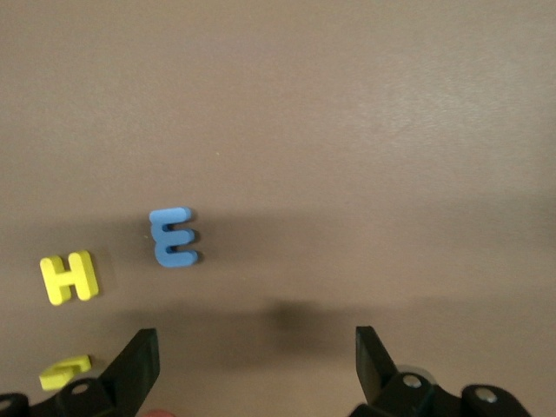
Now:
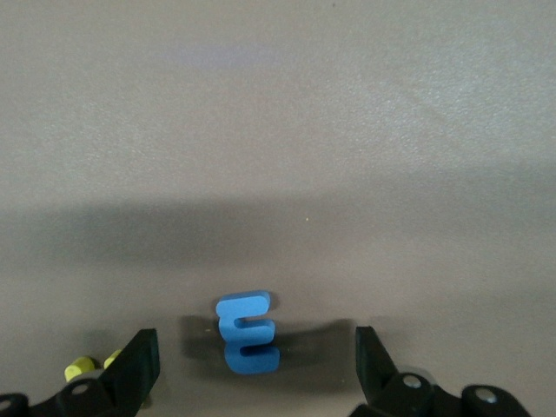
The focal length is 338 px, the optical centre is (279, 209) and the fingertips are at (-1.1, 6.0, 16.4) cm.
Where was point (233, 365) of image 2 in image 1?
[159, 258]
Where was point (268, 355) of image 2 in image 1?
[185, 252]
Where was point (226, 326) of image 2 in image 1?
[156, 230]
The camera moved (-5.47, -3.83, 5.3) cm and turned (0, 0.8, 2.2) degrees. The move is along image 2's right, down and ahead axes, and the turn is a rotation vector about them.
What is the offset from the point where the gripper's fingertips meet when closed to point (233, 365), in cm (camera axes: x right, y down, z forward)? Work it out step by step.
In image 1: (159, 258)
Lens distortion: small
Corrected for the turn = (159, 258) rotated by (0, -0.8, -2.2) degrees = (156, 263)
Parallax in y = 263 − 365 = -102 px
Pixels from centre = 263 − 209 = 54 px
Depth = (focal length × move down − pixels from centre × move ahead) ÷ parallax = (338 × (-3.83) − 54 × 5.3) ÷ (-102) = (-1294.54 − 286.2) ÷ (-102) = -1580.74 ÷ (-102) = 15.5 cm
Right of the camera = (x − centre x) × depth ÷ focal length = (233 − 279) × 15.5 ÷ 338 = -2.1 cm
Down from the camera = (y − centre y) × depth ÷ focal length = (365 − 209) × 15.5 ÷ 338 = 7.2 cm
Offset = (right, down, depth) − fingertips = (-2.1, 7.2, 15.5) − (-1.1, 6.0, 16.4) = (-1.0, 1.2, -0.9) cm
Between the fingers? maybe
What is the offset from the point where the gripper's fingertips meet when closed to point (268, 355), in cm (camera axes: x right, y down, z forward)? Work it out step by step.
In image 1: (185, 252)
Lens distortion: small
Corrected for the turn = (185, 252) rotated by (0, -0.8, -2.2) degrees = (182, 256)
Parallax in y = 256 − 355 = -99 px
Pixels from centre = 256 − 209 = 47 px
Depth = (focal length × move down − pixels from centre × move ahead) ÷ parallax = (338 × (-3.83) − 47 × 5.3) ÷ (-99) = (-1294.54 − 249.1) ÷ (-99) = -1543.64 ÷ (-99) = 15.6 cm
Right of the camera = (x − centre x) × depth ÷ focal length = (268 − 279) × 15.6 ÷ 338 = -0.5 cm
Down from the camera = (y − centre y) × depth ÷ focal length = (355 − 209) × 15.6 ÷ 338 = 6.7 cm
Offset = (right, down, depth) − fingertips = (-0.5, 6.7, 15.6) − (-1.1, 6.0, 16.4) = (0.6, 0.7, -0.8) cm
Between the fingers? yes
